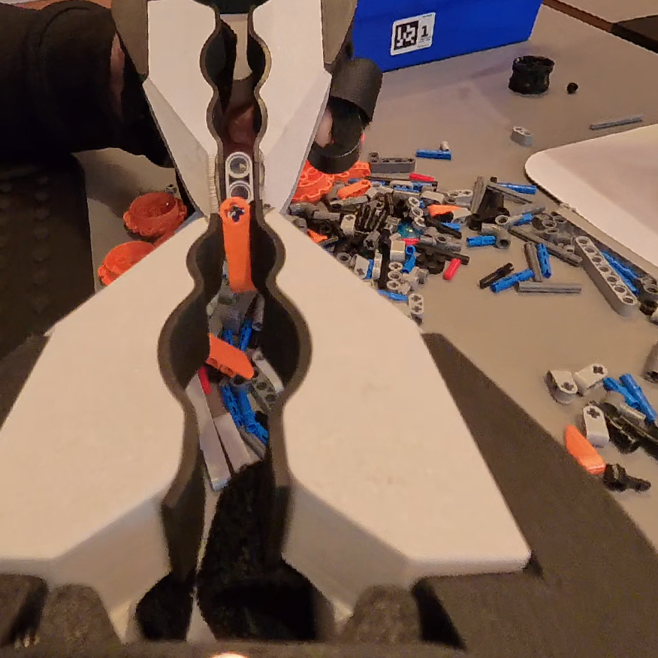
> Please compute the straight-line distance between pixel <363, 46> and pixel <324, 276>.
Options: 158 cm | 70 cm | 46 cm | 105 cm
46 cm
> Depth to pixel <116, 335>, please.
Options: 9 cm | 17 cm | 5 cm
9 cm
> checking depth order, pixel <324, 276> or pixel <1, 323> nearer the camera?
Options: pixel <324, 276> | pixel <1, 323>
pixel <324, 276>
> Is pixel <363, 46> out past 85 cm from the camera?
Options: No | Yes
No
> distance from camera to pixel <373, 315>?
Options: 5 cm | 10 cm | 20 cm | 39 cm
10 cm
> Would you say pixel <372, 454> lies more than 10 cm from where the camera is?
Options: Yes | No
No
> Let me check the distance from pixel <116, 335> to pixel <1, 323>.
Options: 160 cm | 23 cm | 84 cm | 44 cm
23 cm
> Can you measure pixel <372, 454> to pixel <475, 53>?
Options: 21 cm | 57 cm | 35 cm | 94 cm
57 cm
